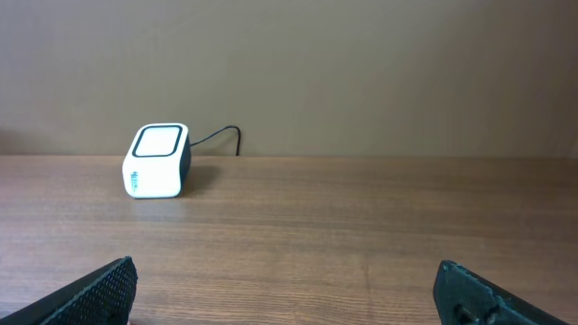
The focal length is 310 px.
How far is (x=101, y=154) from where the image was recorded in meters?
0.664

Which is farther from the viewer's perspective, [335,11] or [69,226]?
[335,11]

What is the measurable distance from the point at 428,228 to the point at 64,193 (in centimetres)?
57.4

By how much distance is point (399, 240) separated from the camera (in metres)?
0.397

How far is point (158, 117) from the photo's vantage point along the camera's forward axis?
623 mm

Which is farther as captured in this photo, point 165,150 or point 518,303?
point 165,150

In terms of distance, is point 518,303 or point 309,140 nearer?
point 518,303

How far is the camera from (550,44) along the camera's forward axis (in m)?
0.531

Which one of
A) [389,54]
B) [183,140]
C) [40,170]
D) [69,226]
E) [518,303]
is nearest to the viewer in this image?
[518,303]

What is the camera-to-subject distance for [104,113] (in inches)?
24.57

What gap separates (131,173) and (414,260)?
417 mm

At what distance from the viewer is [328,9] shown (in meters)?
0.523

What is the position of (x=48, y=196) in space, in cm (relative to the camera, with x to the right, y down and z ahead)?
(-39.9, 5.6, 50.5)

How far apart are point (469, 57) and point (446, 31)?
66mm

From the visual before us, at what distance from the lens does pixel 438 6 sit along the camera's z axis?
1.683 feet

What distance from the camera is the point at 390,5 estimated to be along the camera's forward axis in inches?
20.29

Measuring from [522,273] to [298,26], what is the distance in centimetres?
47.5

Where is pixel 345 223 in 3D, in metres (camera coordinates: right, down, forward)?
(0.079, 0.084, 0.430)

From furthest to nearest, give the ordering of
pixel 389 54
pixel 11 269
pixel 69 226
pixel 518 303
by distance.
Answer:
1. pixel 389 54
2. pixel 69 226
3. pixel 11 269
4. pixel 518 303

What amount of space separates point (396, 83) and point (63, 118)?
0.672 m

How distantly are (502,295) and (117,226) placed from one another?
465 millimetres

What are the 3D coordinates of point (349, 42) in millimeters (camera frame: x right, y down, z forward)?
(107, -211, 545)

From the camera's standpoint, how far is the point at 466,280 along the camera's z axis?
8.0cm
